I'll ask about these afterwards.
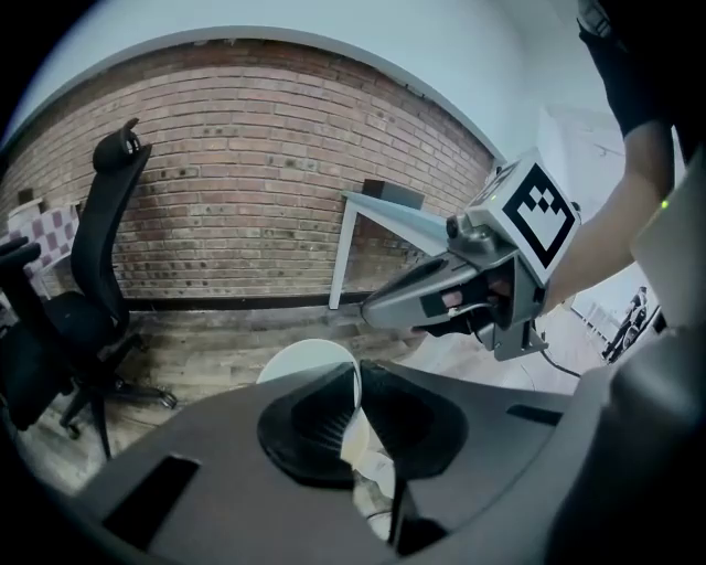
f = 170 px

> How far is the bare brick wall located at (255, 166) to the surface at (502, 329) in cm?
92.9 cm.
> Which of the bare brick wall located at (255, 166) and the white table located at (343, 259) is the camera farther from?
The white table.
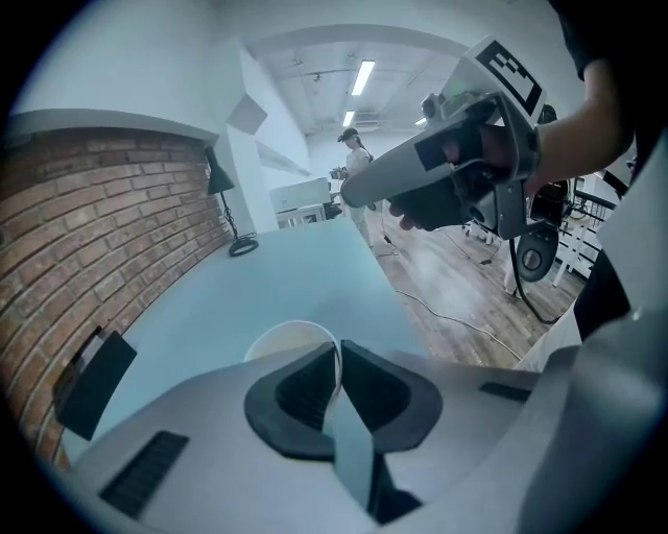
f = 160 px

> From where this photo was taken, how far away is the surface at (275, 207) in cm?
156.6 cm.
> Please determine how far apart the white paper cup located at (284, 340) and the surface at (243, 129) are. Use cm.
137.8 cm.
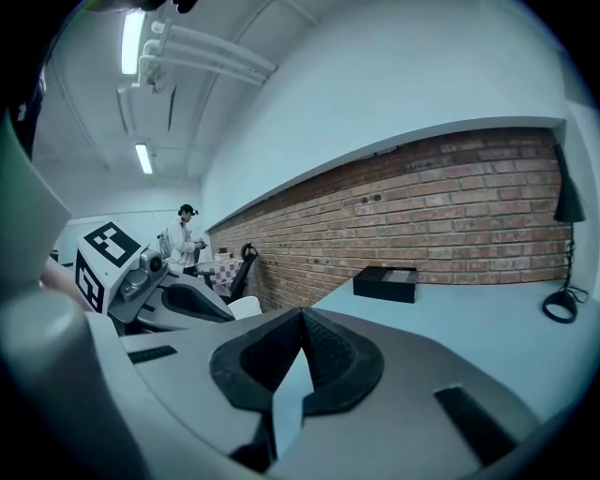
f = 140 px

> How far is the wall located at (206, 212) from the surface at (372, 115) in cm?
373.2 cm.
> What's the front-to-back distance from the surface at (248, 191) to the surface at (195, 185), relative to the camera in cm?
227.2 cm.
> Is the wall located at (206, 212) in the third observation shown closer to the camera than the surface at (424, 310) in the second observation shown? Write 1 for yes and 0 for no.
0
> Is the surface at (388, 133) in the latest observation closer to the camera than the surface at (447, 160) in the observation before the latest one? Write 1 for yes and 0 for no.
0
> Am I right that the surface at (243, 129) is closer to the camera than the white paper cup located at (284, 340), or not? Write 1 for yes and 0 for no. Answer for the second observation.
0
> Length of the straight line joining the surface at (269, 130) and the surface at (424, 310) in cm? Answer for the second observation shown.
247.2 cm.
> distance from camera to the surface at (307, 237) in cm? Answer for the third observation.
104.7 cm.
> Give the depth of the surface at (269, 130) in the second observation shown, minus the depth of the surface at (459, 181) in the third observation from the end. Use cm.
42.1 cm.
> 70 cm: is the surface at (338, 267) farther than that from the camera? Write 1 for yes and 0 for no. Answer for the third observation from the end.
1
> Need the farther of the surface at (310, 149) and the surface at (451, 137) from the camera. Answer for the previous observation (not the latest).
The surface at (310, 149).
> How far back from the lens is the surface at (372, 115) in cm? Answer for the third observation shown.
49.3 cm.
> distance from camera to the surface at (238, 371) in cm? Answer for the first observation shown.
61.8 cm.
